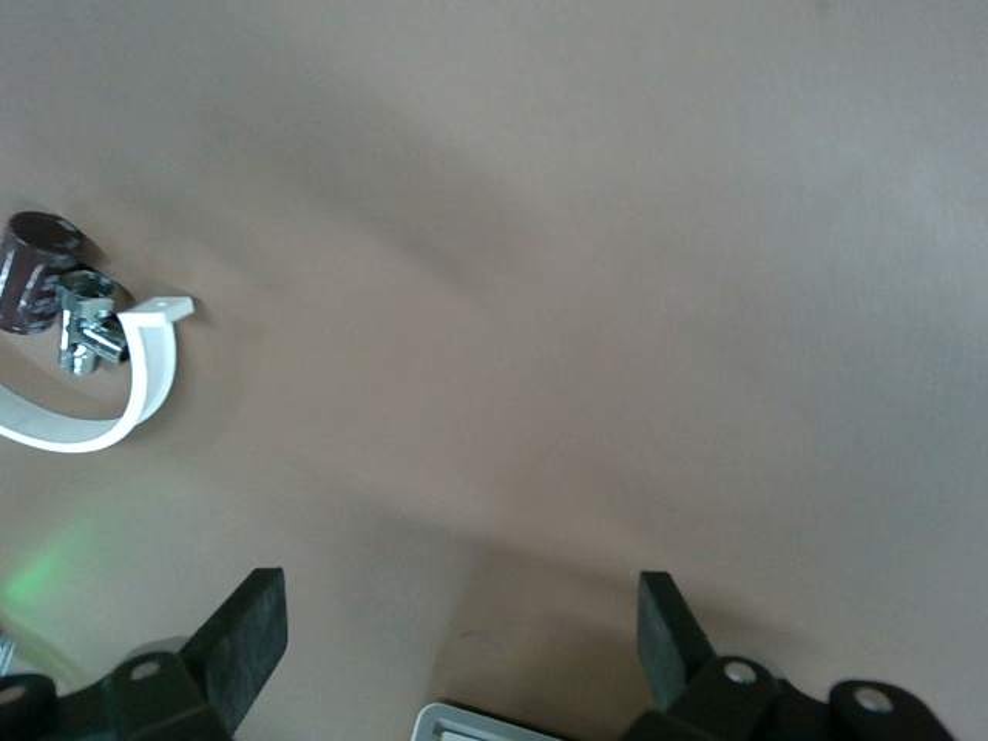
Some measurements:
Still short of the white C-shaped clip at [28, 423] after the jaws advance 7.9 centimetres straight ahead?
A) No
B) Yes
B)
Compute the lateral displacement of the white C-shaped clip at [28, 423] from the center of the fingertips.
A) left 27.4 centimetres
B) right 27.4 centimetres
A)
